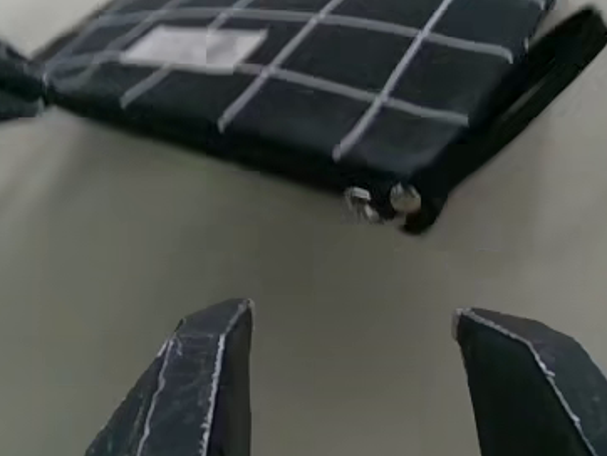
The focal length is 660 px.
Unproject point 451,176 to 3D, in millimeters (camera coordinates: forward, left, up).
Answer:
(188, -42, 14)

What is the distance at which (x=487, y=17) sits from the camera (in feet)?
0.734

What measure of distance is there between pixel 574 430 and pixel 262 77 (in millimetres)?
195

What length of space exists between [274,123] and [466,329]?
0.136 meters

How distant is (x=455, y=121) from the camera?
0.624 feet

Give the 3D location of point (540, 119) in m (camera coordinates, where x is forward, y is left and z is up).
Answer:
(0.214, -0.076, 0.035)

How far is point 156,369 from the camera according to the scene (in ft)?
0.235

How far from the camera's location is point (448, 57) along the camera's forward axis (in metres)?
0.214

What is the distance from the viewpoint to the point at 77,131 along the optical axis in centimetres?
30.0

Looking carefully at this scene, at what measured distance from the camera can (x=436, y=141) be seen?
0.186 metres

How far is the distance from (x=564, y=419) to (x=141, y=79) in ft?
0.779

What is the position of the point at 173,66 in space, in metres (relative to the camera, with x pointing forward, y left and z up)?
(0.269, 0.052, 0.065)

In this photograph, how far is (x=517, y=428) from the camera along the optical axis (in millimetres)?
76

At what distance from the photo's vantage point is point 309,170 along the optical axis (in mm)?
201

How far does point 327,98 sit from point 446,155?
52mm

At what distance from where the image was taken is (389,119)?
0.655 feet

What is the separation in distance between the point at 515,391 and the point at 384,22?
0.188m

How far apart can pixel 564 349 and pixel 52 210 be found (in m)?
0.247
